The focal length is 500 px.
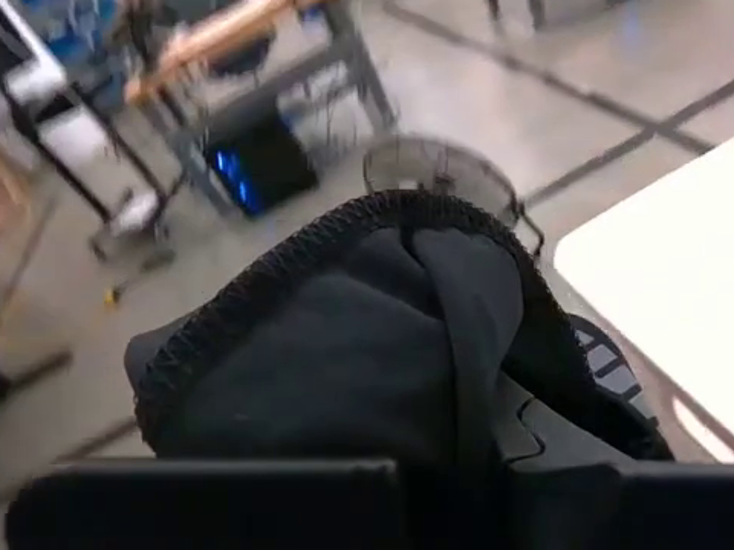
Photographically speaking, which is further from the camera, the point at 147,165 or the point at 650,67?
the point at 147,165

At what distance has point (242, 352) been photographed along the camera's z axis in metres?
0.072

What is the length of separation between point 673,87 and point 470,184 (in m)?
1.239

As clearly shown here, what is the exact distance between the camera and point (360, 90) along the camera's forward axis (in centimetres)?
310.3

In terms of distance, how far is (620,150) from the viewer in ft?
6.534

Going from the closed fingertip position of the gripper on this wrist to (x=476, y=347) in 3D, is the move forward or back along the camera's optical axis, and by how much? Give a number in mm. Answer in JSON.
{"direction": "back", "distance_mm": 38}

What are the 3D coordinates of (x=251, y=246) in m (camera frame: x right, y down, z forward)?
(-0.606, -0.149, 2.624)

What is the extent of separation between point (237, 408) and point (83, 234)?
413.5 cm

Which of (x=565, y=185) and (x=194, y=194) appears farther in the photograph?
(x=194, y=194)

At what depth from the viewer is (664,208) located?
1.024 ft

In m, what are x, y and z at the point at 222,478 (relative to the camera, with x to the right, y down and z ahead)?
(-0.010, 0.014, 0.035)

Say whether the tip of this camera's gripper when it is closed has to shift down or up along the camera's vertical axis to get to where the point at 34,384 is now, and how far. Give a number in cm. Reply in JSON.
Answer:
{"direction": "down", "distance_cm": 53.9}

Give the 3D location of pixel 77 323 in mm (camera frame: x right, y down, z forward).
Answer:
(-1627, 271, 2797)

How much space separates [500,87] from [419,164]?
56.48 inches

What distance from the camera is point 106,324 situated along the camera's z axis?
265.7 cm

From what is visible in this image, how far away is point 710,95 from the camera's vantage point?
6.508ft

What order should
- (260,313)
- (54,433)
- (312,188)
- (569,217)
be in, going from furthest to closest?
(312,188)
(54,433)
(569,217)
(260,313)

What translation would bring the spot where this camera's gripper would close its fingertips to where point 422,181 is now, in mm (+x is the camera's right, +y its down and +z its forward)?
(172, -329, 1521)

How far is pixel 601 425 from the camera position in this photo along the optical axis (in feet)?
0.336

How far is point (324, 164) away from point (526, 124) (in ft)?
3.773

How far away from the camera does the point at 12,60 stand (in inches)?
99.82

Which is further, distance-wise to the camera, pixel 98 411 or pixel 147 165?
pixel 147 165

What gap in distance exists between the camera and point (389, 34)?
4107 millimetres

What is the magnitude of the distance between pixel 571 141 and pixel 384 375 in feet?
7.719

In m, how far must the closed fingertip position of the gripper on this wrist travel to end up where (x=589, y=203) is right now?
1.966

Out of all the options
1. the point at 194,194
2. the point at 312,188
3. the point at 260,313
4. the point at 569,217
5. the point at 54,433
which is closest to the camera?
the point at 260,313
